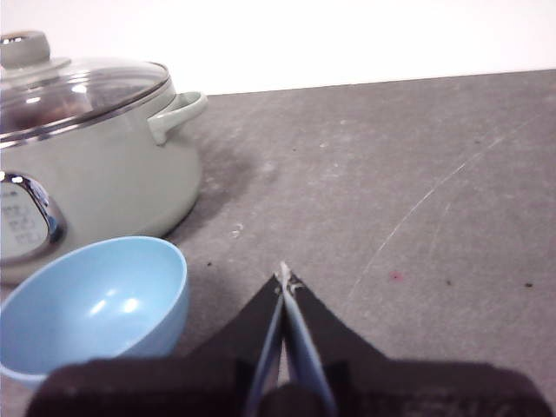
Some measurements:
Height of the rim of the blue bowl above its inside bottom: 47 mm
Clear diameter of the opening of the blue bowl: 114 mm
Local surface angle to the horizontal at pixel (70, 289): 64°
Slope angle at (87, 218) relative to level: 89°
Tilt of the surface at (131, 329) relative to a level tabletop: 7°
